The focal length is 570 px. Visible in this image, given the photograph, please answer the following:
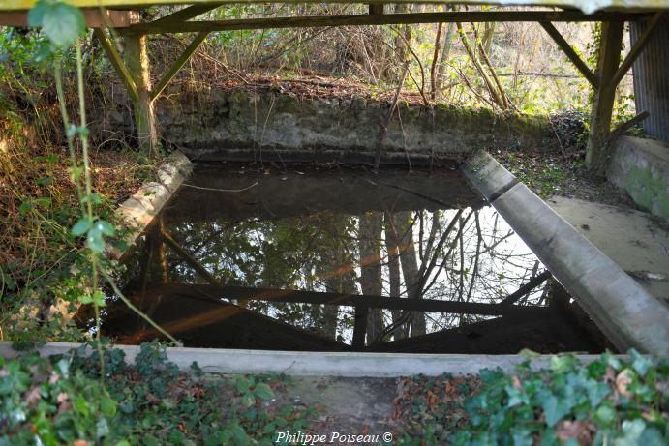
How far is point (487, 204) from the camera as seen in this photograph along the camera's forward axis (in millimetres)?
8664

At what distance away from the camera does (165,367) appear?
3.30 metres

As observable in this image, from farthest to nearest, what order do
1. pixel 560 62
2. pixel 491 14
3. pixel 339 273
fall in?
pixel 560 62 → pixel 491 14 → pixel 339 273

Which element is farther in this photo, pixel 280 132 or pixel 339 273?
pixel 280 132

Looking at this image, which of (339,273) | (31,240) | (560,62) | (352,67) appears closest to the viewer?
(31,240)

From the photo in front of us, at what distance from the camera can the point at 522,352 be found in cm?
222

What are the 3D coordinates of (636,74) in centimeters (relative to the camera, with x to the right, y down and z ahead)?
(476, -233, 901)

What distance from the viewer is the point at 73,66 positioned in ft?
29.6

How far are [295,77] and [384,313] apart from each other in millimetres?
7055

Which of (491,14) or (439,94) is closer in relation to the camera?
(491,14)

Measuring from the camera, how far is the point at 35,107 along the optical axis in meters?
6.92

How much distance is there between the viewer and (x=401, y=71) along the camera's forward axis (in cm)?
1192

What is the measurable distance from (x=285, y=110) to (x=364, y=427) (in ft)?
26.2

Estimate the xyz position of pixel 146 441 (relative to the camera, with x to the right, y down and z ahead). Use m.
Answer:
(-0.83, 0.96, 2.51)

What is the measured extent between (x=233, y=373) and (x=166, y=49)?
26.3 feet

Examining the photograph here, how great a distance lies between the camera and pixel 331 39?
12.2m

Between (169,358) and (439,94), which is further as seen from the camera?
(439,94)

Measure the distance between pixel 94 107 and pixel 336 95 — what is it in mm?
4161

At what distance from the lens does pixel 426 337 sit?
505 centimetres

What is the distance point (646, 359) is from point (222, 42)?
9.78 metres

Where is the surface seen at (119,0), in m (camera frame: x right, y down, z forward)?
(-1.22, -1.26, 3.24)

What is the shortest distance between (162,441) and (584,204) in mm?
6507

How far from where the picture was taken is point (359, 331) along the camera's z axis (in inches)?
201
